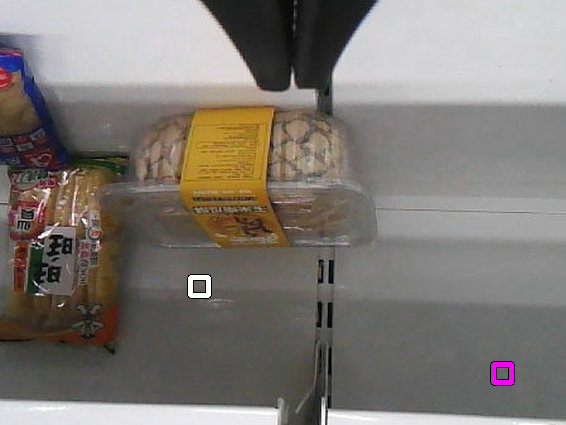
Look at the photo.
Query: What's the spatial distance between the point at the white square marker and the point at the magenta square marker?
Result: 33.7 cm
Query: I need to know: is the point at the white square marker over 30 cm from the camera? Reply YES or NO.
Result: YES
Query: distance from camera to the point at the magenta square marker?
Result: 64.8 cm
